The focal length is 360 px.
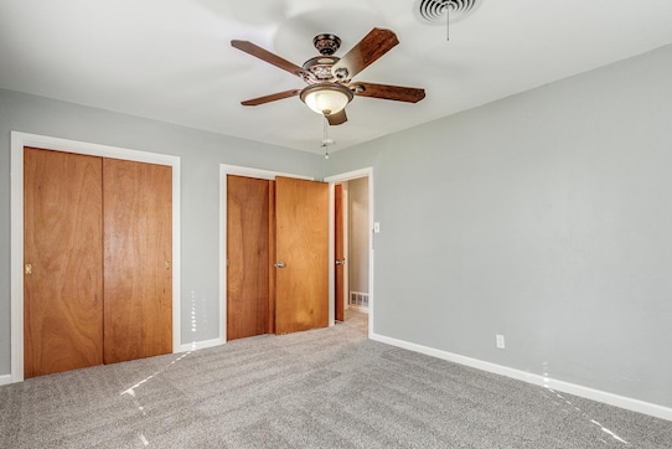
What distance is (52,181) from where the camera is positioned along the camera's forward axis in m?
3.39

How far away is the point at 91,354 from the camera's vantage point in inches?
137

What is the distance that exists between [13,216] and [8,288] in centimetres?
61

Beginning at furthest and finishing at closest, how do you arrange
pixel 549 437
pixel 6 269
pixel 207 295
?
pixel 207 295 > pixel 6 269 > pixel 549 437

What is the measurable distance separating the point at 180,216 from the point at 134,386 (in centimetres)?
177

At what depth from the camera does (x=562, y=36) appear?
2.33 meters

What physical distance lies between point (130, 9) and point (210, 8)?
0.46 metres

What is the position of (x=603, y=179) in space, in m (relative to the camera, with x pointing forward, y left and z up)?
(2.67, -2.00, 0.33)

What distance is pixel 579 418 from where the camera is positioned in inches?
93.0

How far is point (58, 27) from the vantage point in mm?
2304

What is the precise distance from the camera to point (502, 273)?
3.22 meters

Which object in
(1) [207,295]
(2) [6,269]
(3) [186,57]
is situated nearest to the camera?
(3) [186,57]

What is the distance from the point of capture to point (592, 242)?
8.89 ft

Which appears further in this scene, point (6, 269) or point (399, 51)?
point (6, 269)

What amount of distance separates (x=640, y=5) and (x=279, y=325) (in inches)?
171

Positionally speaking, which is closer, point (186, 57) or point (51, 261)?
point (186, 57)

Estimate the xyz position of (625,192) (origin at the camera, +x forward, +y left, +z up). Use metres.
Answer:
(2.57, -2.08, 0.22)

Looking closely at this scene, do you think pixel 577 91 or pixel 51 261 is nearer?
pixel 577 91

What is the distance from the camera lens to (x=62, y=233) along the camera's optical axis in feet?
11.2

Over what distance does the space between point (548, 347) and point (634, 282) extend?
812 mm

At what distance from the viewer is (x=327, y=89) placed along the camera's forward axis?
2.22m

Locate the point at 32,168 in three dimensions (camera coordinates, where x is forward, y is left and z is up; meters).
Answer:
(3.30, 2.70, 0.50)

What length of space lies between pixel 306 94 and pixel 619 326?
2731 millimetres
